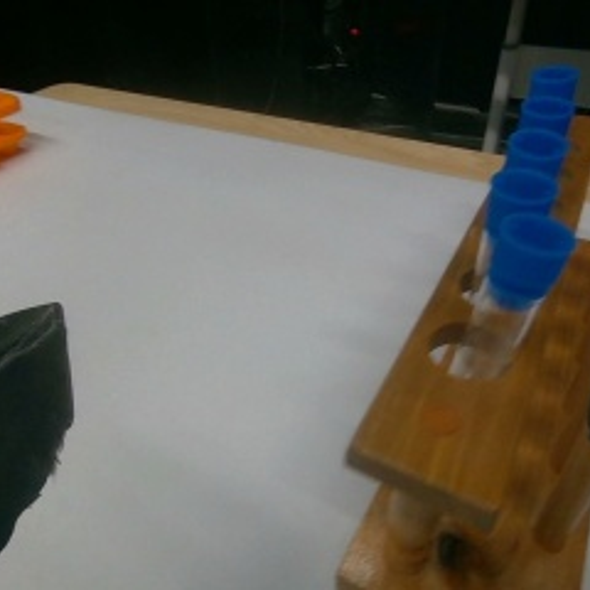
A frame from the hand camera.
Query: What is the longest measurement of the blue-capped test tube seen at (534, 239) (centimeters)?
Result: 4.4
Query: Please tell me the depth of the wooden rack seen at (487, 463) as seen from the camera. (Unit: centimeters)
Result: 11.9
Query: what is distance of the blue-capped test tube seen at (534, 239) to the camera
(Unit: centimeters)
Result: 12.3
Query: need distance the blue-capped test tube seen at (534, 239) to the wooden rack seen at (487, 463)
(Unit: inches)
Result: 2.1
